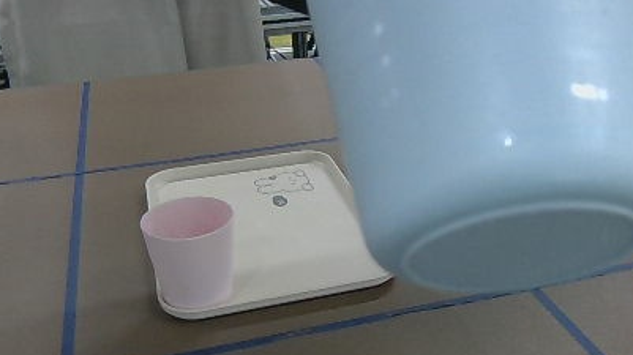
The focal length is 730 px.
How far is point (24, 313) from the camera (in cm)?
63.8
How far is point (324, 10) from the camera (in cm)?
21.4
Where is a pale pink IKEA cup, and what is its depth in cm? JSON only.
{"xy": [193, 242], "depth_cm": 58.5}
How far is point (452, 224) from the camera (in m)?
0.19
